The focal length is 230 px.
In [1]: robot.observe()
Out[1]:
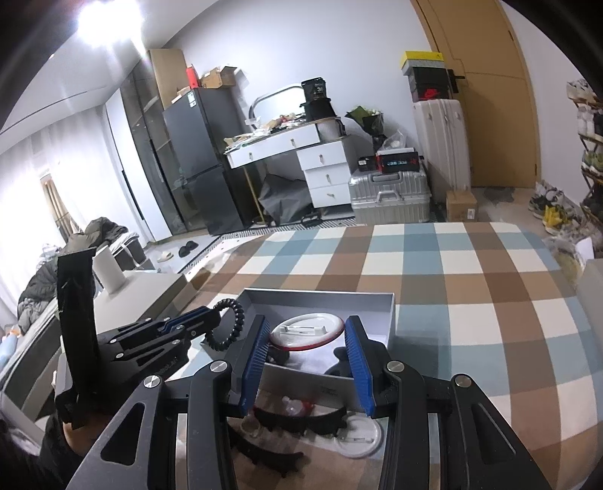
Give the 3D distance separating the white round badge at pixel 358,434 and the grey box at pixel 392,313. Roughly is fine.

0.1 m.

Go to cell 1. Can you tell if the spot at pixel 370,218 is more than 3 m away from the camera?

No.

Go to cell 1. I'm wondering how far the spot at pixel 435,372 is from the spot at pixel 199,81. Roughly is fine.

2.6 m.

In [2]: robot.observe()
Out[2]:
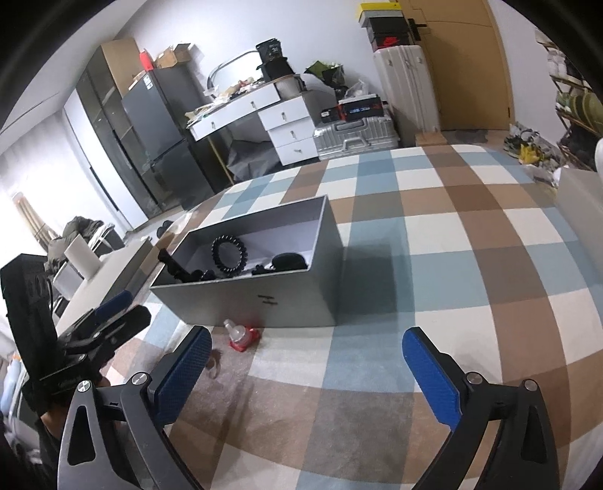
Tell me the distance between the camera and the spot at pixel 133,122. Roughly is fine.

1.4 m.

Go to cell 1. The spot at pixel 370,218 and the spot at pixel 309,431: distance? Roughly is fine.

1.3 m.

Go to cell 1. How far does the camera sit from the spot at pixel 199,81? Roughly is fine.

1.6 m.

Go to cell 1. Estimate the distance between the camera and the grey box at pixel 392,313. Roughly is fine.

0.2 m.

